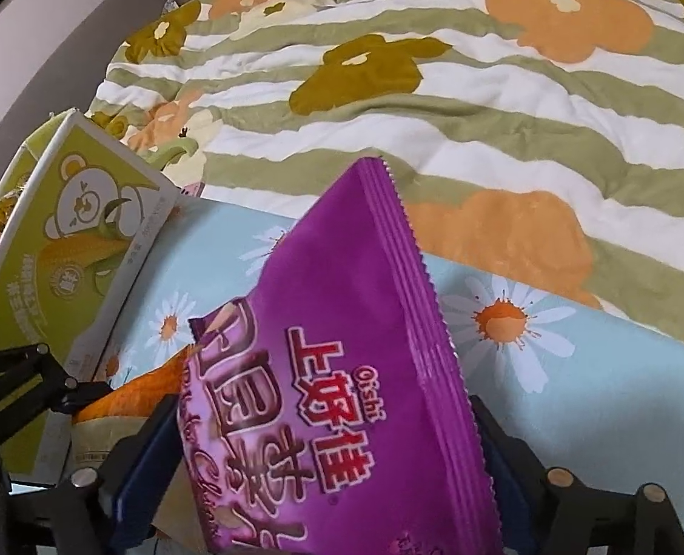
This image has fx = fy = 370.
The distance between the lens and the surface at (x=590, y=214) is 300 mm.
The camera's distance to the surface at (x=201, y=60) is greater than its distance to the purple bag at (x=359, y=372) by 755 mm.
Of the surface at (x=307, y=453) and the surface at (x=458, y=179), nearest the camera position is the surface at (x=307, y=453).
Along the camera's viewing axis, the surface at (x=204, y=458) is 78 mm out.
The purple bag at (x=359, y=372) and the surface at (x=458, y=179) sit about 351 mm from each other.
Between the surface at (x=381, y=386) and the surface at (x=425, y=36), the one lying at greater depth is the surface at (x=425, y=36).
